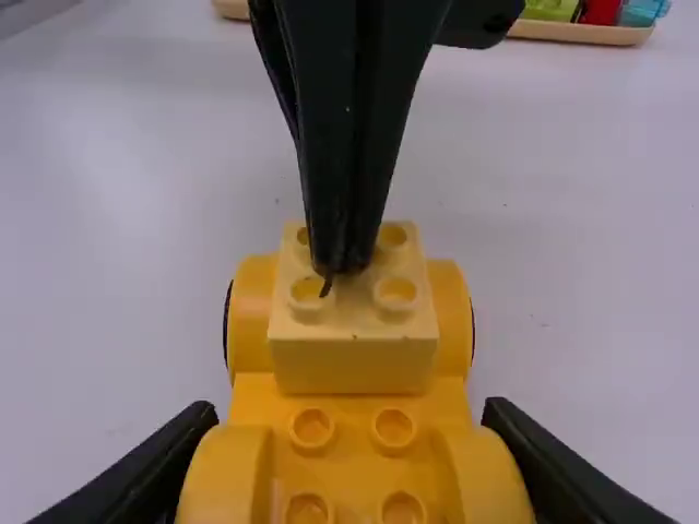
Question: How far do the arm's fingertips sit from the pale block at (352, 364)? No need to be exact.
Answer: about 2 centimeters

